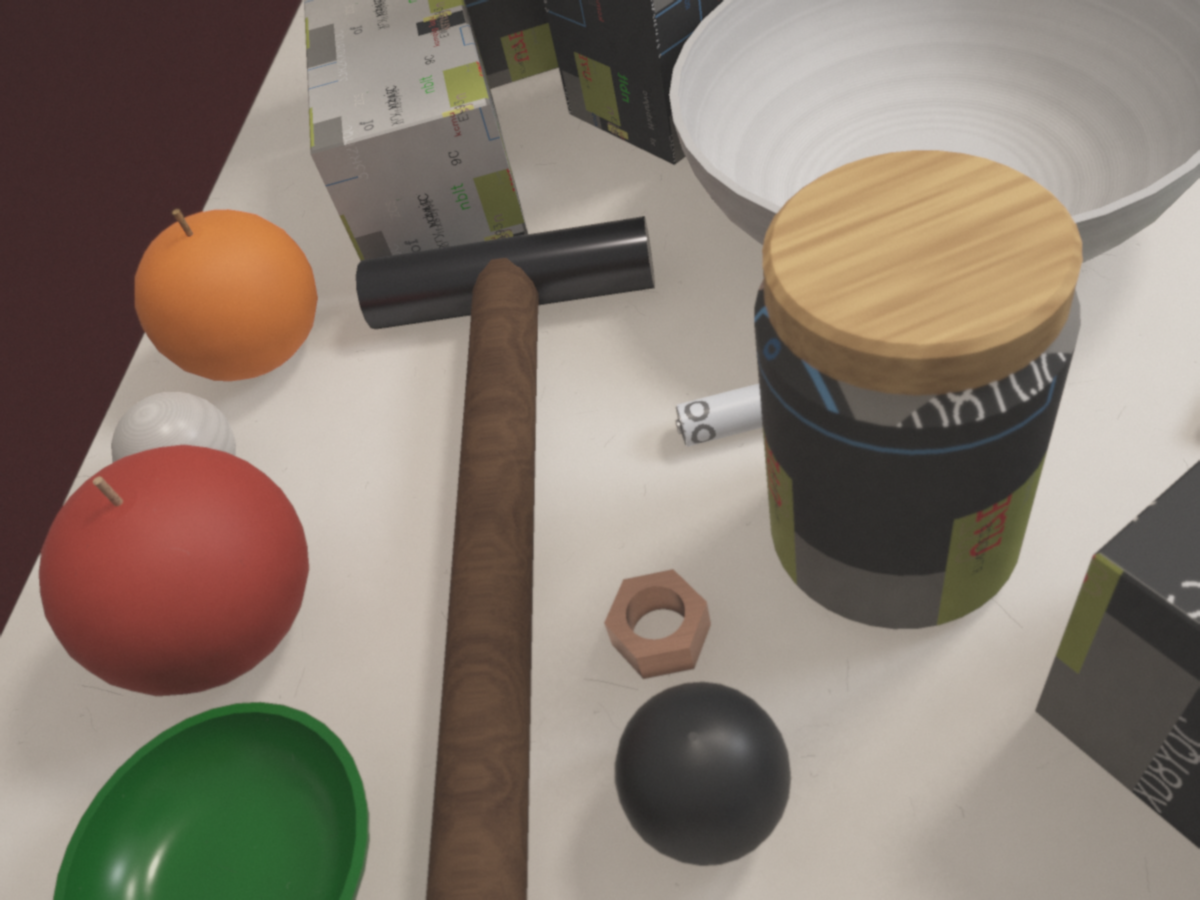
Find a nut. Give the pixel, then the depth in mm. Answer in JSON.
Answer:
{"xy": [649, 600], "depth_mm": 299}

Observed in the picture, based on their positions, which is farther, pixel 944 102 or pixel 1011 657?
pixel 944 102

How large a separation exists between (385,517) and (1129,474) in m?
0.233

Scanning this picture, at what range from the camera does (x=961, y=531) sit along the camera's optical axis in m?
0.244

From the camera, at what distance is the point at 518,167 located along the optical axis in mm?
453

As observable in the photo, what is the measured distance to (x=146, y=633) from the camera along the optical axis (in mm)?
268

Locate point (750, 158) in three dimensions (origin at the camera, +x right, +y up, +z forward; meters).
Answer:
(0.059, 0.114, 0.401)

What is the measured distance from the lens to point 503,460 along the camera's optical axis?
0.318 meters

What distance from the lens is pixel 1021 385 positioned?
0.212 meters

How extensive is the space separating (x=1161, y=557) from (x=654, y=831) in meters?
0.123

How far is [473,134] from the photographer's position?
14.61 inches

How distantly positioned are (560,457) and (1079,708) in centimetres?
17.4

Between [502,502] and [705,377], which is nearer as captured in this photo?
[502,502]

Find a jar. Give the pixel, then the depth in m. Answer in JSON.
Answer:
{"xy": [912, 379], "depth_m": 0.206}

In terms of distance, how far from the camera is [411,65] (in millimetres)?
388

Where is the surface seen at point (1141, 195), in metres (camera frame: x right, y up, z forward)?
(0.155, 0.073, 0.292)

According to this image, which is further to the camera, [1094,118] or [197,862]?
[1094,118]

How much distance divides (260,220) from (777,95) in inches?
8.26

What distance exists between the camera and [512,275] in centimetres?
37.1
